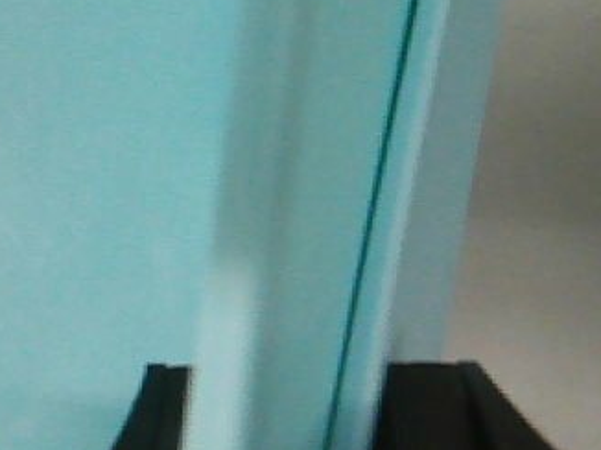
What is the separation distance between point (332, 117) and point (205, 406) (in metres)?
0.031

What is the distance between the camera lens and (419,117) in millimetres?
107

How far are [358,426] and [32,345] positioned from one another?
0.106 m

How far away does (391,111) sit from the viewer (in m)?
0.107

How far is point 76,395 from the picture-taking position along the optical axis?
18.4 cm

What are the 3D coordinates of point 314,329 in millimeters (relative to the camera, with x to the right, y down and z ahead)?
(1, 10, 88)

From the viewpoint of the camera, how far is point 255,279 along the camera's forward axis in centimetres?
7.0

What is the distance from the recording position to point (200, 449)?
73 mm

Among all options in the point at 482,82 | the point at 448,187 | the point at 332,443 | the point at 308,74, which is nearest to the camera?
the point at 308,74

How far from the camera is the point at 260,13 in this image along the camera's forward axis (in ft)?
0.224

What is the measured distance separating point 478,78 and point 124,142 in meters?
0.078

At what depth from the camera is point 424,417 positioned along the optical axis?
9.9 centimetres

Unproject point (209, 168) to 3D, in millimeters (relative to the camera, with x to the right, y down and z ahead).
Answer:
(-18, -11, 177)

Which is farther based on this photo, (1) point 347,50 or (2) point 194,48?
(2) point 194,48

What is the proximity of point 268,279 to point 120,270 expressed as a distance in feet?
0.374

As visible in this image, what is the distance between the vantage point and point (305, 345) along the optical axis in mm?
85

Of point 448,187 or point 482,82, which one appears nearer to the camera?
point 448,187

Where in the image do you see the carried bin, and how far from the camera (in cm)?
(327, 39), 8.0 cm
